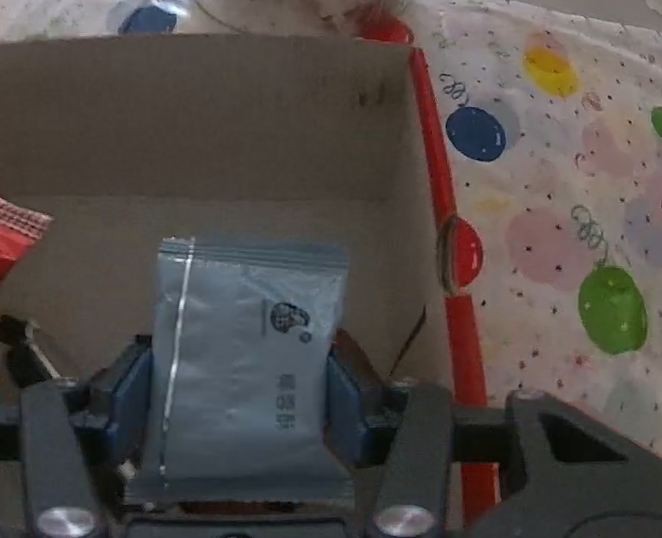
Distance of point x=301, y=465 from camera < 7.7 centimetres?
no
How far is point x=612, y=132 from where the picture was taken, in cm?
37.0 centimetres
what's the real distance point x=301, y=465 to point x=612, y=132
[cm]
35.2 centimetres
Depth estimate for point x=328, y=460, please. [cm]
12.4 centimetres
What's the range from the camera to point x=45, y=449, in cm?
6.8 centimetres
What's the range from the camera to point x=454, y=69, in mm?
386 millimetres
